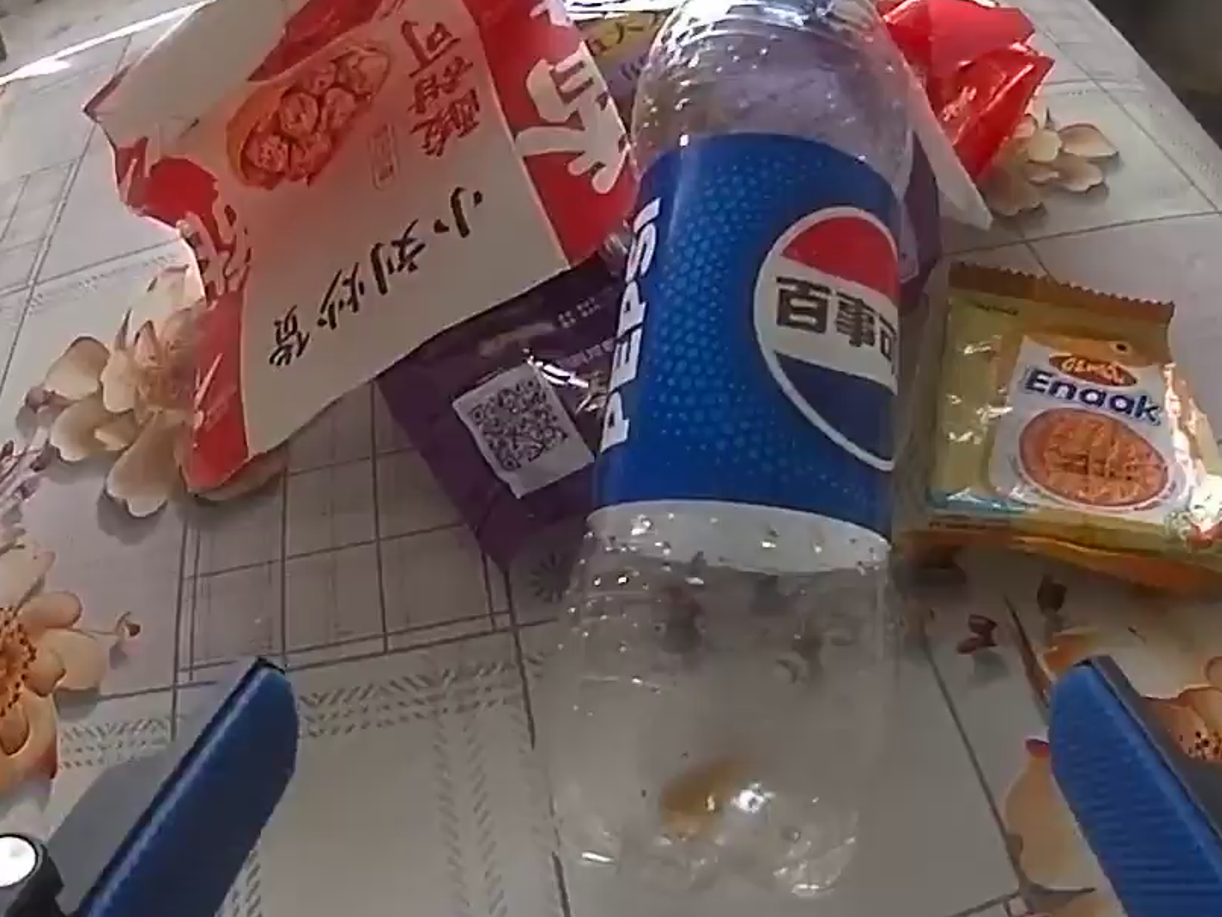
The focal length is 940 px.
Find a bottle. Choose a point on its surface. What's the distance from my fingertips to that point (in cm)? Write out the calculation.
Where the fingertips would meet: pixel (661, 659), depth ≈ 13.1 cm
Bottle: pixel (723, 678), depth ≈ 15.6 cm
Forward = object depth - fingertip depth = 15.6 - 13.1 = 2.5 cm
Right of the fingertips ≈ 1.1 cm
Down from the fingertips ≈ 1.0 cm
Straight-line distance = √(forward² + right² + down²) = √(2.5² + 1.1² + 1.0²) = 2.9 cm
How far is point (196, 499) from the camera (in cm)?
26.5
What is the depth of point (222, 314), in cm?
30.3
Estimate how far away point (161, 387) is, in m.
0.295
